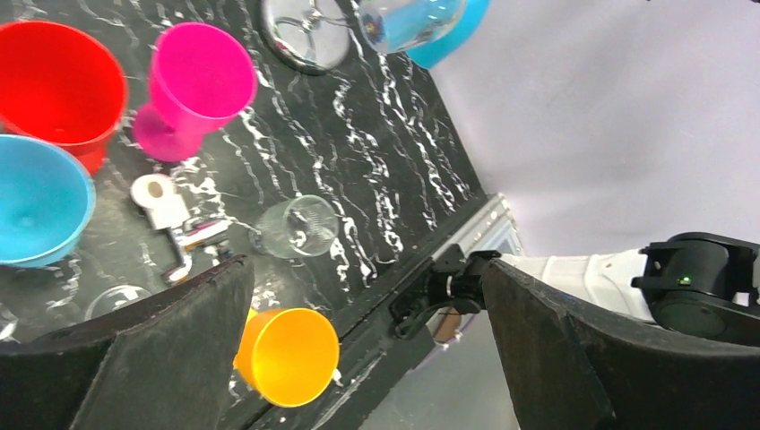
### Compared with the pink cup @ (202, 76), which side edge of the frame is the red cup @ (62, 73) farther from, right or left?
right

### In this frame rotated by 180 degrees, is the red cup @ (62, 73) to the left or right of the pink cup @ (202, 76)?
right

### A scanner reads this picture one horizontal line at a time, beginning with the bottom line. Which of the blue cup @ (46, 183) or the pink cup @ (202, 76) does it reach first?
the blue cup

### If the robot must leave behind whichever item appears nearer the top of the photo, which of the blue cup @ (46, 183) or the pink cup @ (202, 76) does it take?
the blue cup

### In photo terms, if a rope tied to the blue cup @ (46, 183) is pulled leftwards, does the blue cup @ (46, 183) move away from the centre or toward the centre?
away from the centre

